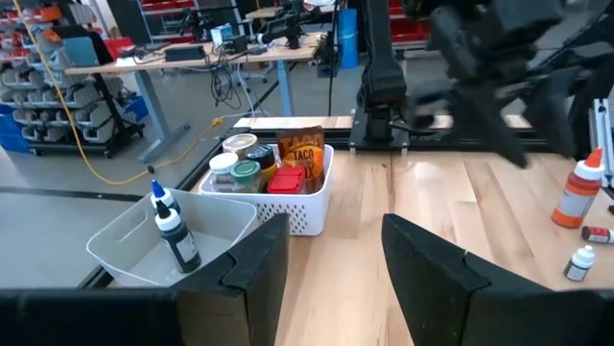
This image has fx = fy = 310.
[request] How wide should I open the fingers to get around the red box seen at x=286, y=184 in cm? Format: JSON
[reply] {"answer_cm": 5.0}
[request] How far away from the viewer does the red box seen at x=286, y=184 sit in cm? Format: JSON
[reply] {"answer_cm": 45.3}
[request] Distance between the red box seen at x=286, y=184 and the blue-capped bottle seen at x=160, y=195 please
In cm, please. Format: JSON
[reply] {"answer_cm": 17.4}
